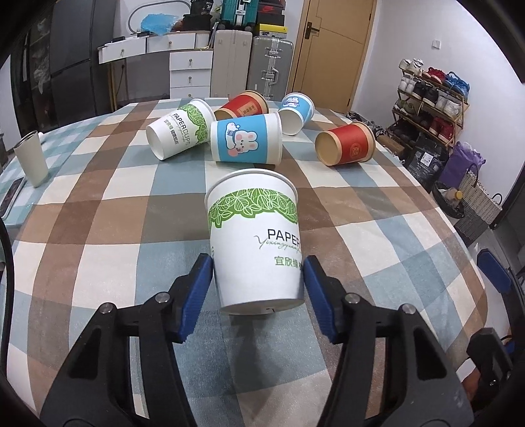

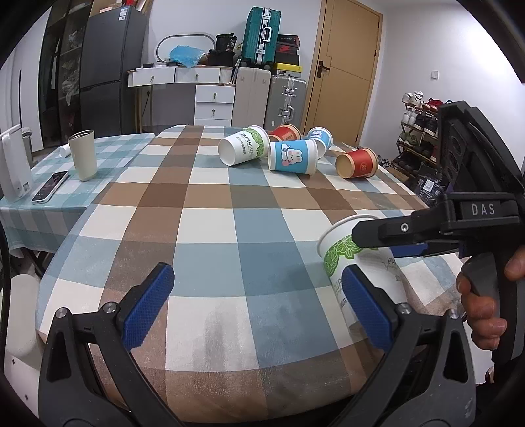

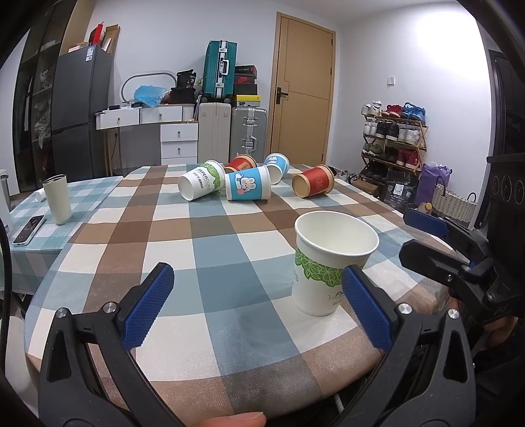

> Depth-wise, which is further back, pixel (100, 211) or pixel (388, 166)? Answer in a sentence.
Pixel (388, 166) is farther.
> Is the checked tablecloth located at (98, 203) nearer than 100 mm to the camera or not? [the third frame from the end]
no
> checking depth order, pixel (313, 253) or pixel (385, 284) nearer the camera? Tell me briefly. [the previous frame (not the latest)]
Looks like pixel (385, 284).
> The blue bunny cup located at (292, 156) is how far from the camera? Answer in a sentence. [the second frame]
The camera is 352 mm from the blue bunny cup located at (292, 156).
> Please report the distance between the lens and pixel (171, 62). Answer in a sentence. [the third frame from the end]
The camera is 1192 mm from pixel (171, 62).
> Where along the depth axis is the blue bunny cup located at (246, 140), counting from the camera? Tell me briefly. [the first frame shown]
228 mm.
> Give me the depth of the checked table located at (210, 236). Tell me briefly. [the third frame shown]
Roughly 285 mm from the viewpoint.
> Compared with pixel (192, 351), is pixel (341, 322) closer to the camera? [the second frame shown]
no
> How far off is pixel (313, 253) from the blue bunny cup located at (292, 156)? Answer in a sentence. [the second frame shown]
They're about 198 mm apart.
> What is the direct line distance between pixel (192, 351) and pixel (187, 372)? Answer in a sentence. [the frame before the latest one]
My estimate is 17 mm.
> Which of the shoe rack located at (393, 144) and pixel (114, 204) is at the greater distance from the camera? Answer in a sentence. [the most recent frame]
The shoe rack located at (393, 144) is further.
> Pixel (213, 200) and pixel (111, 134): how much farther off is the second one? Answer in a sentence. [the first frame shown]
Depth difference is 168 mm.
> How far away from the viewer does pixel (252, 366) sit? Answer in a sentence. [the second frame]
The depth is 110 mm.
